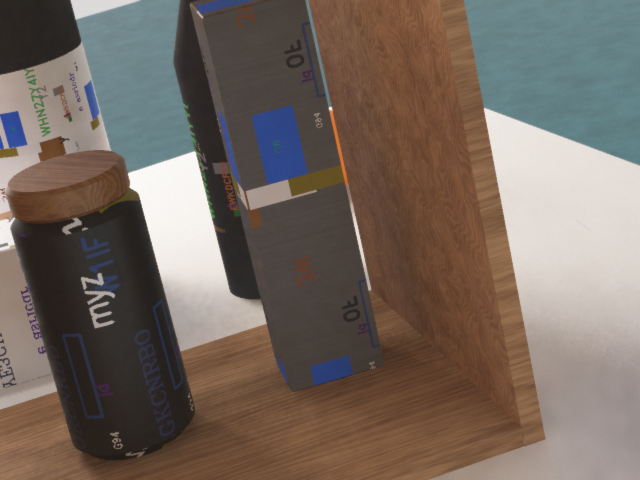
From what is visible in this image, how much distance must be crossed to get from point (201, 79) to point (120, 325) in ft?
0.675

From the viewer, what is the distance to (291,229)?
814mm

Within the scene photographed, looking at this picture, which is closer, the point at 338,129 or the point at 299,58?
the point at 299,58

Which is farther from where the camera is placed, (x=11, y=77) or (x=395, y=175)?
(x=11, y=77)

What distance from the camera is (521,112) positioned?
3579 millimetres

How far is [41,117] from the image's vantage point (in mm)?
982

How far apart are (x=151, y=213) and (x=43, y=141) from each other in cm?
19.6

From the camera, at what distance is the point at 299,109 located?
2.618 ft

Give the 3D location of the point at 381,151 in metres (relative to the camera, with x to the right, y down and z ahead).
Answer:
(0.029, -0.042, 0.840)

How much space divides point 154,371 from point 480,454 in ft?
0.504

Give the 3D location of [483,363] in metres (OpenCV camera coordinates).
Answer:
(0.073, 0.055, 0.784)

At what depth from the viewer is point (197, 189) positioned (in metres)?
1.202

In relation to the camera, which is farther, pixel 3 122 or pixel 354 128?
pixel 3 122

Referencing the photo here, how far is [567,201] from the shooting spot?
3.380 feet

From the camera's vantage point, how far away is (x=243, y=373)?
873 mm

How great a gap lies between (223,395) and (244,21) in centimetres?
18.9

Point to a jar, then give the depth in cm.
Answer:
(100, 304), 77.8 cm

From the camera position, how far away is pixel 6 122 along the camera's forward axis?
0.982 meters
